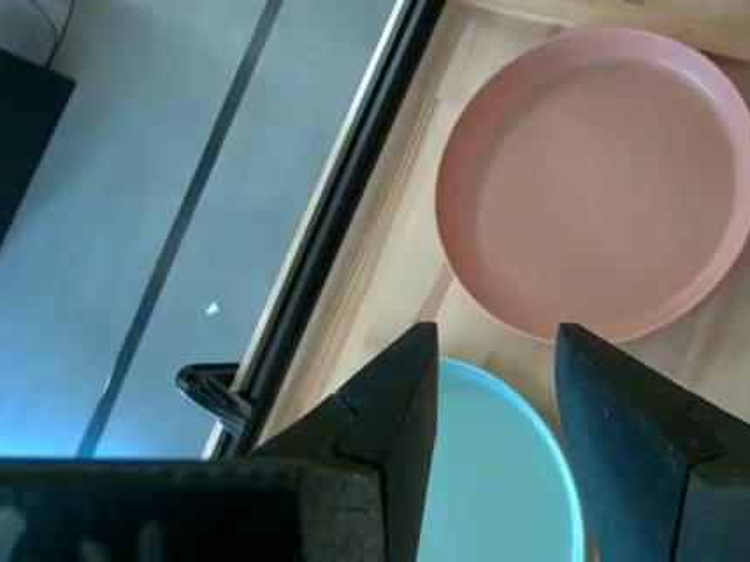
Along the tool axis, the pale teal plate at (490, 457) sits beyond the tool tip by 178 mm.
